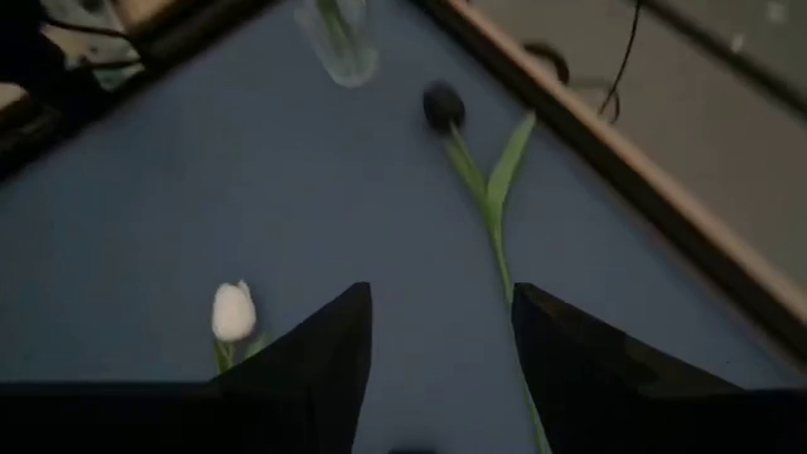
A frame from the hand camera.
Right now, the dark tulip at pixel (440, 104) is 11.2 inches from the gripper tips.
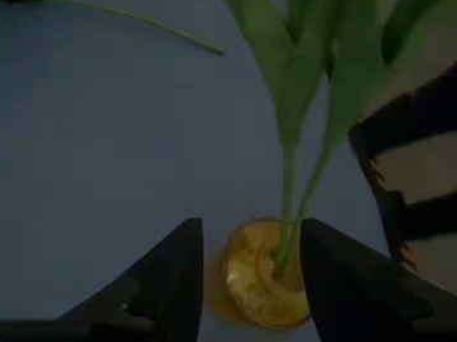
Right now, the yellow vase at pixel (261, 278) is 6.1 inches from the gripper tips.
